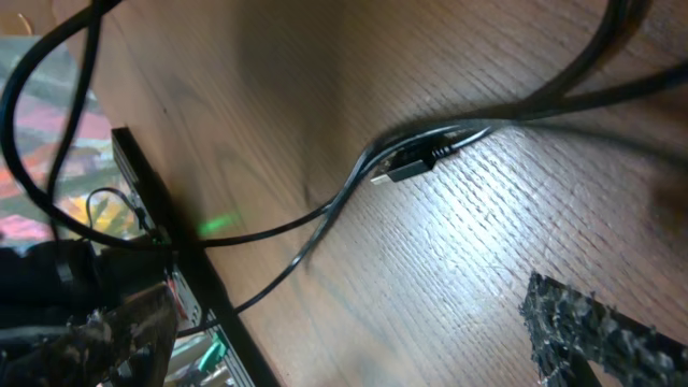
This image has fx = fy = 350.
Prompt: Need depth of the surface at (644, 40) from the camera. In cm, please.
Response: approx. 9.5 centimeters

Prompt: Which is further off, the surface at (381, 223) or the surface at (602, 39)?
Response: the surface at (381, 223)

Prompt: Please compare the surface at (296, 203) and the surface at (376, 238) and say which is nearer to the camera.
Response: the surface at (376, 238)

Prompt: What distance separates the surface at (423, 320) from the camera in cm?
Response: approx. 18.5 centimeters

